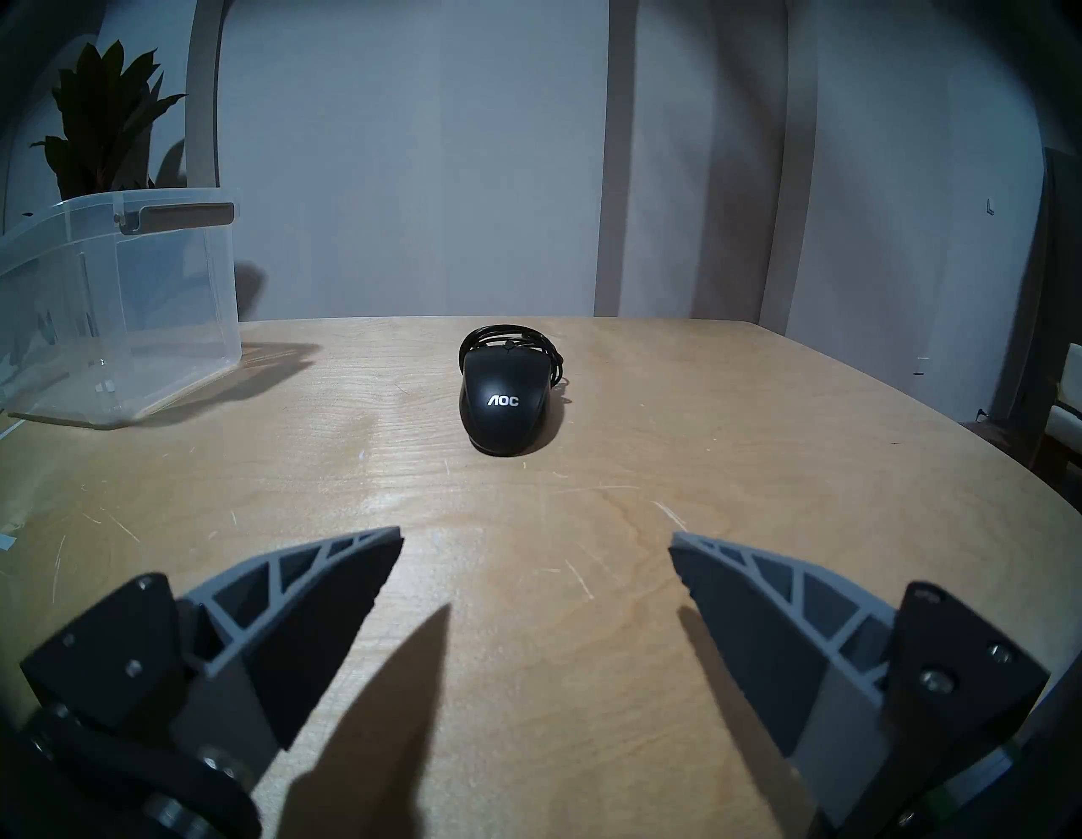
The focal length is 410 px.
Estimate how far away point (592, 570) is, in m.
0.156
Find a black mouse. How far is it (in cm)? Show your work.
Position in the image: (512, 365)
Endpoints: (460, 390), (550, 390)
Size in the image = 550 - 460 = 90 px
Actual size ~ 5.3 cm
Distance = focal length * actual size / size in the image = 410 * 5.3 / 90 = 24.1 cm
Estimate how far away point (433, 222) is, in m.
1.373
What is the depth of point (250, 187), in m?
1.233
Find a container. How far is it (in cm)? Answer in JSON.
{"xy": [144, 304], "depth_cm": 25.0}
